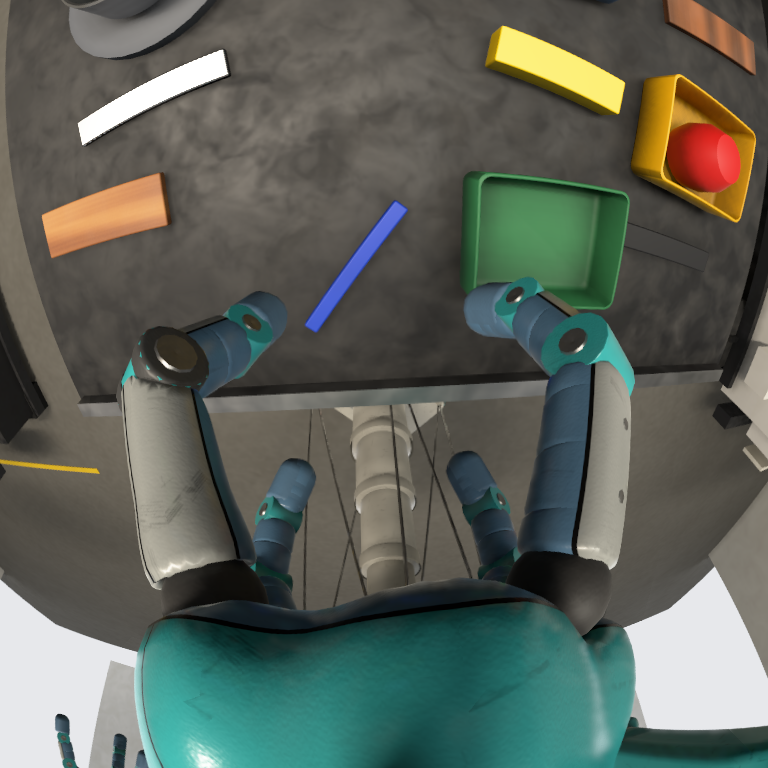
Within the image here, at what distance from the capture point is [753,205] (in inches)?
10.58

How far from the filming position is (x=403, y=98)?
0.239 m

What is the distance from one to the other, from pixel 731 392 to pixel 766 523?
3242 millimetres

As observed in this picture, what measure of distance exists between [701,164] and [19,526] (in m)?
4.607

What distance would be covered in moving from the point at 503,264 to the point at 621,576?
4201mm

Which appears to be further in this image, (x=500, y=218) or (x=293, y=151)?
(x=500, y=218)

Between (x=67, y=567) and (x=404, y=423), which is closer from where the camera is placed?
(x=404, y=423)

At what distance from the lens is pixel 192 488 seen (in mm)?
46

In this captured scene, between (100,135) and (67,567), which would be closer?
(100,135)

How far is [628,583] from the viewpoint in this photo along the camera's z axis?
3210 millimetres

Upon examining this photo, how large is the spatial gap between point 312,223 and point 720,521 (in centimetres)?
487.2

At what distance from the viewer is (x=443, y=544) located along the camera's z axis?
7.279ft

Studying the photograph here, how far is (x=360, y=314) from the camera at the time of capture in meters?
0.345

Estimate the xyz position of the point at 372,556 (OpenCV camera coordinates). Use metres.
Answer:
(-0.022, 0.334, 0.673)

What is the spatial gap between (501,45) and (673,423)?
92.92 inches

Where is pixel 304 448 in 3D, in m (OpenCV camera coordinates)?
(-0.368, 0.299, 1.688)

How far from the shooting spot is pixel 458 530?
213.8 centimetres

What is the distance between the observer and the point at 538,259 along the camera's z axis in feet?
1.039

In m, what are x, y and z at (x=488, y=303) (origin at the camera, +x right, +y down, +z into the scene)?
(0.028, -0.021, 0.094)

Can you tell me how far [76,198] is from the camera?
0.248m

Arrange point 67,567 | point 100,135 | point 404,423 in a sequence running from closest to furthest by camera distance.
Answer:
1. point 100,135
2. point 404,423
3. point 67,567

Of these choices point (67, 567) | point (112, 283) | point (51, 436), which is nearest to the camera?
point (112, 283)

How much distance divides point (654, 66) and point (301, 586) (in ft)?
10.040
